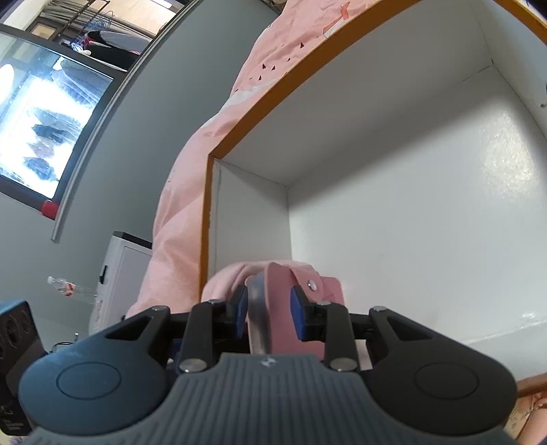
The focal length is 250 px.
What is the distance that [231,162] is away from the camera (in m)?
0.278

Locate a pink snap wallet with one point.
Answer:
(277,294)

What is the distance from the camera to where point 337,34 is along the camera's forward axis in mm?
140

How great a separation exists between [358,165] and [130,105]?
1.369m

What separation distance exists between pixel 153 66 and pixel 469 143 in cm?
157.4

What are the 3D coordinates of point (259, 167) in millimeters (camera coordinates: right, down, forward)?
(-12, -71, 292)

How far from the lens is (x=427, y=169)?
18.8cm

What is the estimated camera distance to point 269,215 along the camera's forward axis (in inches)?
11.68

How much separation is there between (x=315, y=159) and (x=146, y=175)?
1208 mm

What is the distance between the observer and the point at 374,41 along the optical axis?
141 mm

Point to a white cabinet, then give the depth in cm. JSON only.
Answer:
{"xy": [120, 274], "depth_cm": 66.1}

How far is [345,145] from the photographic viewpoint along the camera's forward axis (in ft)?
0.850

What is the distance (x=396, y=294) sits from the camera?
0.624 ft

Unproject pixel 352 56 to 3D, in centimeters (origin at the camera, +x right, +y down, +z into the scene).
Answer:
(6.4, -13.2, 15.7)

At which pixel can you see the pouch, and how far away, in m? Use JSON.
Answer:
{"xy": [226, 281], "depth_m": 0.168}

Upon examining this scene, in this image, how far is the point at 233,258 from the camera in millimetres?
244

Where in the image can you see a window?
[41, 120]

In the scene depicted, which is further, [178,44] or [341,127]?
[178,44]

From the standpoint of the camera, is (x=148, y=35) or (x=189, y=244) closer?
(x=189, y=244)

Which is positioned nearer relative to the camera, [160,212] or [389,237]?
[389,237]

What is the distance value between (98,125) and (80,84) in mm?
824
